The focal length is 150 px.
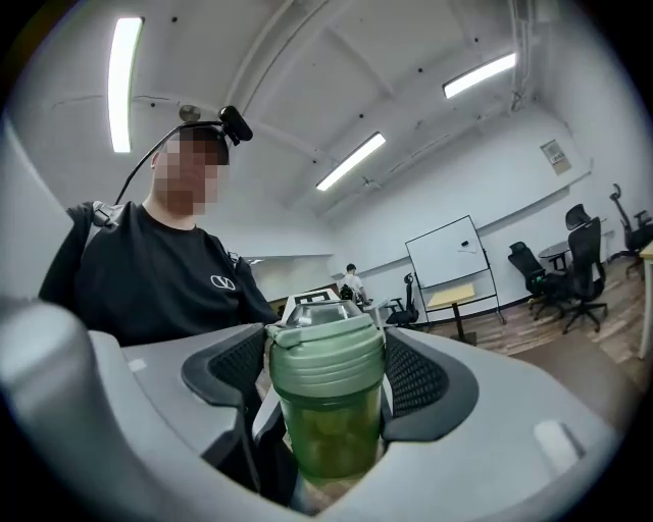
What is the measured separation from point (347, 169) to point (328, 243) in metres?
2.15

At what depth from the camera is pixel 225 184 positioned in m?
2.48

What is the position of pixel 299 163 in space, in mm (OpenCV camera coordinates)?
(-470, -1645, 2544)

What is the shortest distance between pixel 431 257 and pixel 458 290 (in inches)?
30.34

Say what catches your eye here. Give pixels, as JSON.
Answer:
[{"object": "lid", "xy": [327, 357]}]

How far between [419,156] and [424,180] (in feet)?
1.69

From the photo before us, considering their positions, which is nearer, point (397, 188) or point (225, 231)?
point (225, 231)

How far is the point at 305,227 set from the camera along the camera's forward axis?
3.66 m

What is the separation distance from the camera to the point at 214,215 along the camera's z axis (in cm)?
227.1

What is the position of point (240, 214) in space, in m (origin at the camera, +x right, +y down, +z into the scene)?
(-1.584, -0.735, 2.610)

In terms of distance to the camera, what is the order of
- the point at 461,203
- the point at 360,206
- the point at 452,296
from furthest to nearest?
the point at 360,206, the point at 461,203, the point at 452,296

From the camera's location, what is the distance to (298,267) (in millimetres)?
5351

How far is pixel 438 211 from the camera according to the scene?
2419 mm

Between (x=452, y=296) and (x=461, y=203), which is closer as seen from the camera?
(x=452, y=296)

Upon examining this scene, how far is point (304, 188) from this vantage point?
3165 millimetres

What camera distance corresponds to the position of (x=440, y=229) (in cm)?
230.0

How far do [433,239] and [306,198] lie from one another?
280.6 cm

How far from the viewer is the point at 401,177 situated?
112.26 inches
